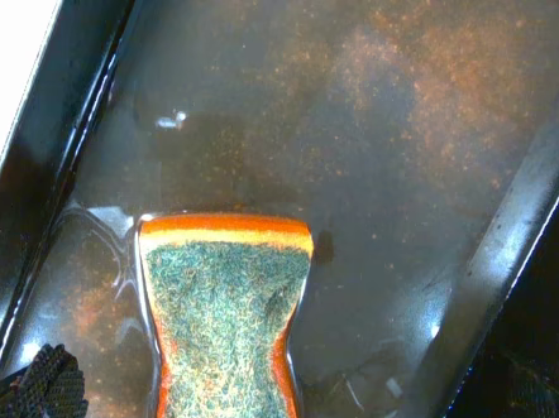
end effector to the sponge at (221, 315) axial - 3 centimetres
the sponge at (221, 315) sideways correction - left: 2 centimetres
